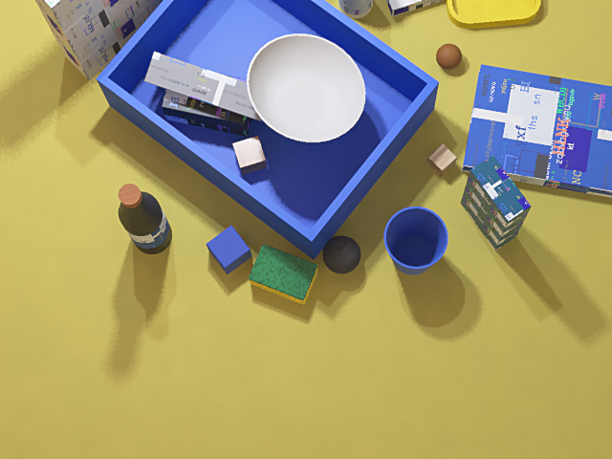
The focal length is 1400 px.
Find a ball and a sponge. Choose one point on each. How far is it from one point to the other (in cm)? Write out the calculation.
Ball: at (341, 254), depth ≈ 204.0 cm
Sponge: at (283, 273), depth ≈ 205.3 cm
Gap across the image ≈ 9.0 cm
Depth gap = 205.3 − 204.0 = 1.3 cm
Distance = √(gap across the image² + depth gap²) = √(9.0² + 1.3²) = 9.1 cm
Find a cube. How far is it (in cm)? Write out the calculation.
Location: (250, 155)
Edge pixels: (244, 139), (255, 170)
Apparent size = √((255 − 244)² + (170 − 139)²) = 33 px
Real size ≈ 4.9 cm
Distance = focal length × real size ÷ apparent size = 1400 × 4.9 ÷ 33 = 207.9 cm
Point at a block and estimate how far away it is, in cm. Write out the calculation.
Location: (229, 250)
Edge pixels: (218, 235), (240, 264)
Apparent size = √((240 − 218)² + (264 − 235)²) = 36 px
Real size ≈ 5.4 cm
Distance = focal length × real size ÷ apparent size = 1400 × 5.4 ÷ 36 = 210.0 cm
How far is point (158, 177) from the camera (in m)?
2.135
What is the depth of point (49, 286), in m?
2.099
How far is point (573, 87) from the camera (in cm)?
211.8
